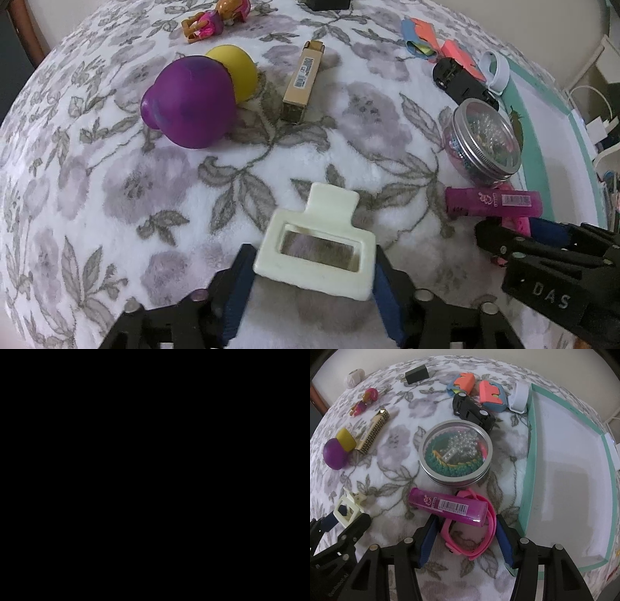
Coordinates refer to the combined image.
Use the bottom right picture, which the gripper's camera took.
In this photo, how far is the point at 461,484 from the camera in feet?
0.35

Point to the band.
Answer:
(483, 536)

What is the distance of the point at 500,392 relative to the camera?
0.16 metres

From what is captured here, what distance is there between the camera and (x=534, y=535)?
0.362ft

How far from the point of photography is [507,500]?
126 millimetres

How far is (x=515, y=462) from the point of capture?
141mm

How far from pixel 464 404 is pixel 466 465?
9.1 cm

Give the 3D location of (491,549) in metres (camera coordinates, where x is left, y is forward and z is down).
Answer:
(-0.028, 0.109, 0.075)

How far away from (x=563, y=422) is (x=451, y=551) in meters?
0.28

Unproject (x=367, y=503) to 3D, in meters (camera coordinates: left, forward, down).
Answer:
(0.128, 0.122, 0.035)

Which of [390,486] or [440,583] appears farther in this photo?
[390,486]

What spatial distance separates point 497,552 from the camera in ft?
0.35

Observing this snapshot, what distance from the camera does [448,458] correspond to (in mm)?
111

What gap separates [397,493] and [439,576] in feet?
0.34

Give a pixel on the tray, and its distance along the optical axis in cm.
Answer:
(531, 463), 11.8 cm

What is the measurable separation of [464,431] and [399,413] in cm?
13.6

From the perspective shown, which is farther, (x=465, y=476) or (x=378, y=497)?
(x=378, y=497)

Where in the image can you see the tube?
[449, 506]

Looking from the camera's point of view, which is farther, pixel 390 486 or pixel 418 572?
pixel 390 486

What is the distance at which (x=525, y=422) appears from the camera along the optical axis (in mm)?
164
